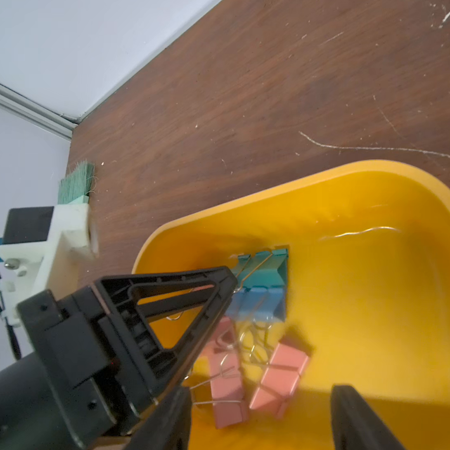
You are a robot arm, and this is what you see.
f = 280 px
What is the projected distance from the fingertips to the bright yellow plastic storage box at [394, 312] along the approach direction?
A: 0.081 m
B: 0.138 m
A: 0.081 m
Operator check: the bright yellow plastic storage box at [394, 312] left or right of TCP?
A: left
B: right
B: right
Sideways adjustment for the pink clip at [287, 365]?
A: 0.028 m left
B: 0.028 m right
B: 0.028 m right
